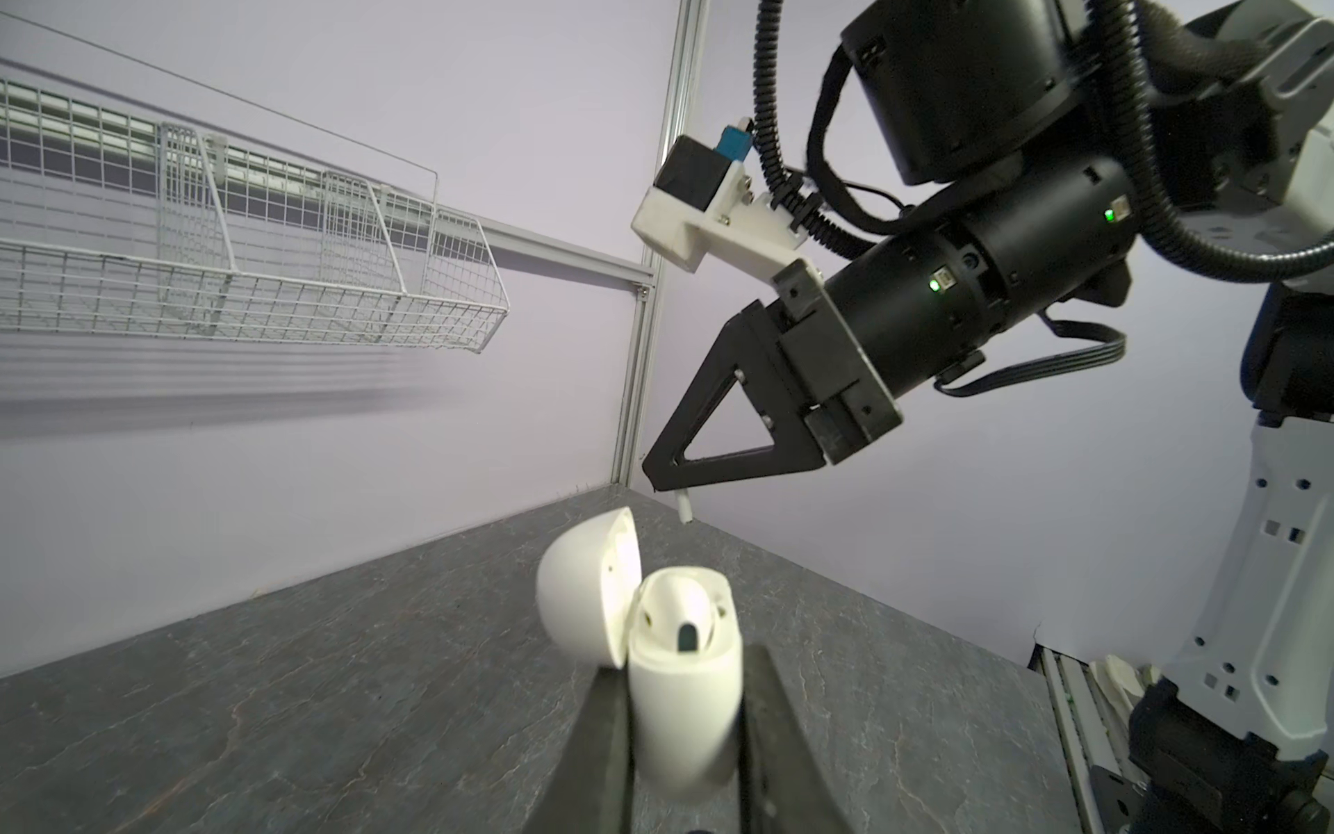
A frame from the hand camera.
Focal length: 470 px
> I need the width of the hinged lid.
~0.8 inches
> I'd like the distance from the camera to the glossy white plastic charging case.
~2.9 inches
